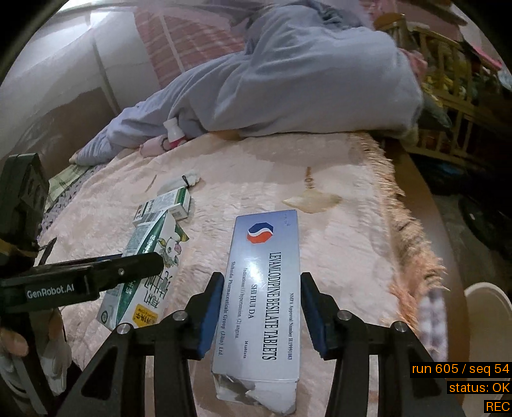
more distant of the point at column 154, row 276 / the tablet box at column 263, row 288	the point at column 154, row 276
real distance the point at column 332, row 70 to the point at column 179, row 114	39.9 centimeters
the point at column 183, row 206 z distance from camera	28.9 centimeters
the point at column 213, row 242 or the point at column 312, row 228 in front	the point at column 312, row 228
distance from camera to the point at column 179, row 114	43.1 centimeters
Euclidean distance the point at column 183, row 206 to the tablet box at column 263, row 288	23.4 centimeters
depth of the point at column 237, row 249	11.9 centimeters
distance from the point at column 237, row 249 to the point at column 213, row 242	12.8 centimeters
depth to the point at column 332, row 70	18.9 centimeters
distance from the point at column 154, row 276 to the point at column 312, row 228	15.7 centimeters
